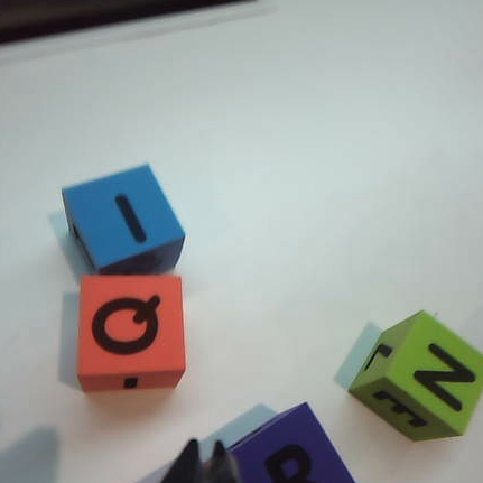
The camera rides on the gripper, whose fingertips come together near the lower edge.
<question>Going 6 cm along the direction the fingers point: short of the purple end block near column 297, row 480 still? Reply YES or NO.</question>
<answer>YES.</answer>
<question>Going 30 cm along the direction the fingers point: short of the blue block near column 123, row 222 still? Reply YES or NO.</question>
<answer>NO.</answer>
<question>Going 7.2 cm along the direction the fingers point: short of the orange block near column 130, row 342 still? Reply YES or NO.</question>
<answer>YES.</answer>
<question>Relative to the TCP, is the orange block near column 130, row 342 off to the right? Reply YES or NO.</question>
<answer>NO.</answer>
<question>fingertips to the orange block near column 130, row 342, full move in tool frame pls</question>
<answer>Left by 5.2 cm, then down by 7.8 cm, then forward by 13.2 cm.</answer>
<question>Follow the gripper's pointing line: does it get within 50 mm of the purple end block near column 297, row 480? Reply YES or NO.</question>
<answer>NO.</answer>
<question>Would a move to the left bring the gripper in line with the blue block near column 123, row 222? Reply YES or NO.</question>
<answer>YES.</answer>
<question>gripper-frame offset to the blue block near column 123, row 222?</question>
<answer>Left by 6.3 cm, then down by 3.7 cm, then forward by 18.4 cm.</answer>
